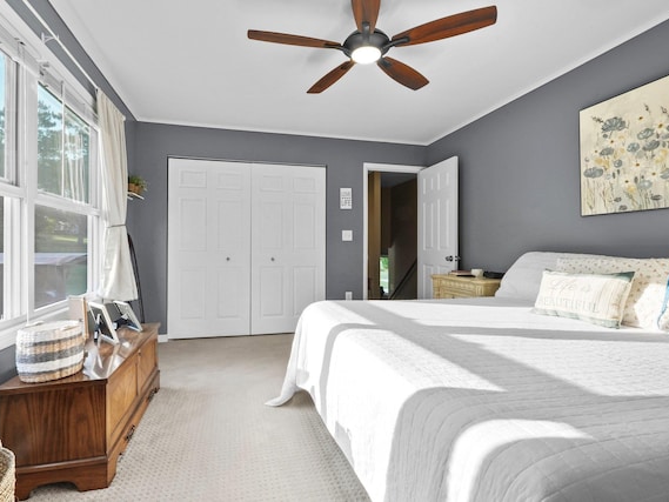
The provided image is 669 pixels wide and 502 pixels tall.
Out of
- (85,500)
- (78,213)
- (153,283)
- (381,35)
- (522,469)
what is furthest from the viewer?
(153,283)

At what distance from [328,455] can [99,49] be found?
10.1 ft

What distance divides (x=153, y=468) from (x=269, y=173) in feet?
10.8

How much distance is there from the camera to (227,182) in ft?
13.6

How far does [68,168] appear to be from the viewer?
2.36m

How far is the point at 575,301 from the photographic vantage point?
78.0 inches

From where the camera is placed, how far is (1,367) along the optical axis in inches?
61.3

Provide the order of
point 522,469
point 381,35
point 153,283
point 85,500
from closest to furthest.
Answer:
1. point 522,469
2. point 85,500
3. point 381,35
4. point 153,283

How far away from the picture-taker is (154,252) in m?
3.92

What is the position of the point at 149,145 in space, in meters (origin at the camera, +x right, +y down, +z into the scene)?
(-2.09, -1.19, 3.91)

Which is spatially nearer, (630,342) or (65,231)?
(630,342)

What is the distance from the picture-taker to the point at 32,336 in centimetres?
147

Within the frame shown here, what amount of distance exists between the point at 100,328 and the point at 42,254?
0.56m

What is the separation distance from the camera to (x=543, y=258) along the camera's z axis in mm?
2804

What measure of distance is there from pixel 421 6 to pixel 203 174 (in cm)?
290

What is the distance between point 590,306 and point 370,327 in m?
1.18

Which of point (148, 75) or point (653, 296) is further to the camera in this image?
point (148, 75)

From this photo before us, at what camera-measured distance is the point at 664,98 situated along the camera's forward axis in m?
2.23

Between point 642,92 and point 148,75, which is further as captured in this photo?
point 148,75

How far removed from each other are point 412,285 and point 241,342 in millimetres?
4233

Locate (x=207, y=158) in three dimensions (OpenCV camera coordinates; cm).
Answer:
(-149, -109, 408)

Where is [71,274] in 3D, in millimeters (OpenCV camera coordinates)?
(-1913, 170, 2492)

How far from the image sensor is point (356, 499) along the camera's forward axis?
151cm
